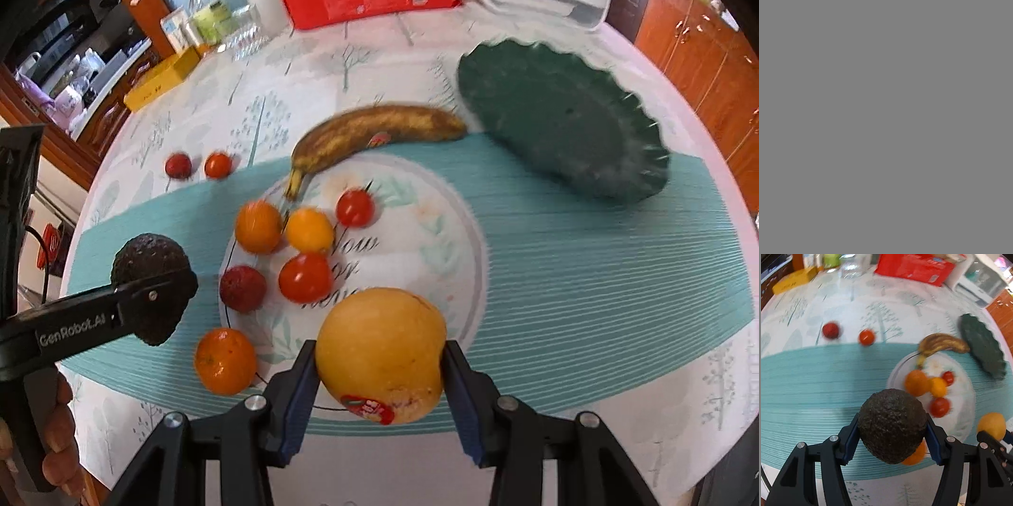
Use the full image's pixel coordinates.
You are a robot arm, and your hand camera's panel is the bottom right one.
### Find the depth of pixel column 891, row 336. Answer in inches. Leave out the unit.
8.8

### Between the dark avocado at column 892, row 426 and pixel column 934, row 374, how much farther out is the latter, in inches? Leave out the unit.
5.4

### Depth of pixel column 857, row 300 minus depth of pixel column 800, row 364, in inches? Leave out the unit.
2.8

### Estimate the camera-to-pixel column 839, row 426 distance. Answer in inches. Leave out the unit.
6.2

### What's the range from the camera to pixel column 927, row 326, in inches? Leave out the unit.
10.0

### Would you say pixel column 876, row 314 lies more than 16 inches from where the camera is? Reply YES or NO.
NO

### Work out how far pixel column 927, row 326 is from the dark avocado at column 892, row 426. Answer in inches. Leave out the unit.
10.0

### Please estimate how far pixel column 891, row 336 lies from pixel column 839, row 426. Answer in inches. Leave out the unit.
7.3

